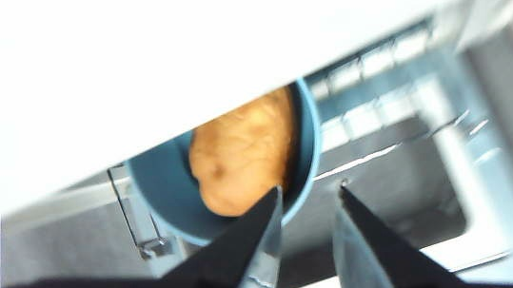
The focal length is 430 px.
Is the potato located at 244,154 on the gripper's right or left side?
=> left
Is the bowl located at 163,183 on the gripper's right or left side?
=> left
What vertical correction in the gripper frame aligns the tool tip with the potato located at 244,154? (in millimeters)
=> 35 down
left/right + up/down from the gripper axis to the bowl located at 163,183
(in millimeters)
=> 90 left, 62 down
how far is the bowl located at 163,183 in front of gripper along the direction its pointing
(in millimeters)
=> 113
